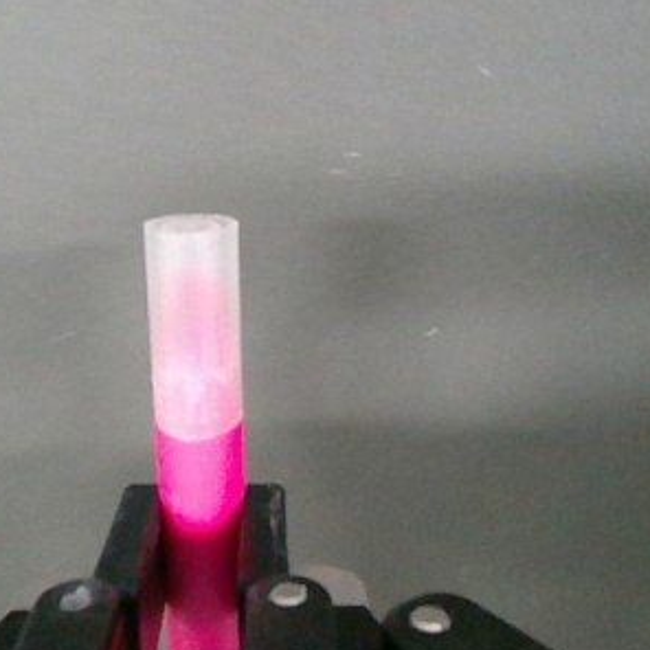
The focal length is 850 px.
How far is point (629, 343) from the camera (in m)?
0.210
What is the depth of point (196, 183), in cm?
19.8
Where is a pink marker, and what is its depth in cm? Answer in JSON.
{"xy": [192, 251], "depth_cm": 12.9}
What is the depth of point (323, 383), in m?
0.211
